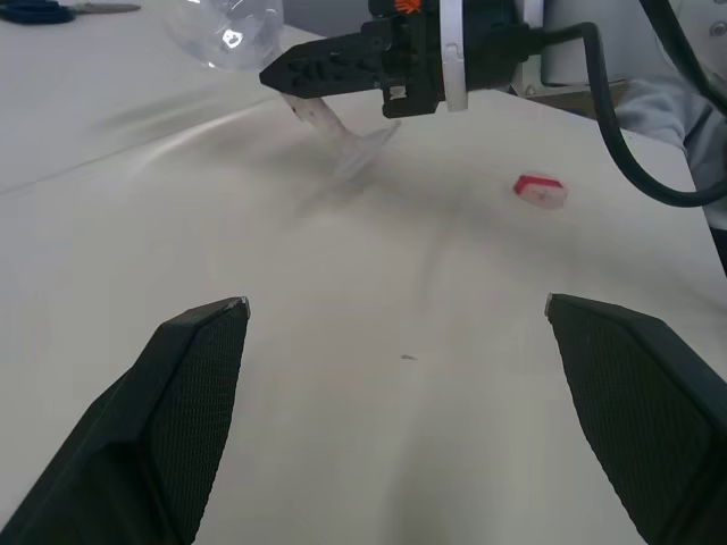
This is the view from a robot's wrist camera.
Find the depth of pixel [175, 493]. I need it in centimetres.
6.5 cm
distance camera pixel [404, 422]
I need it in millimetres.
169 mm
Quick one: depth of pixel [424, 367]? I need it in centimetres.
19.3 cm
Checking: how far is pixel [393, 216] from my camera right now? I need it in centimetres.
28.3 cm
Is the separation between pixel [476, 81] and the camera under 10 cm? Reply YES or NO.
NO
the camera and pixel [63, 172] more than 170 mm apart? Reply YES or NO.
YES
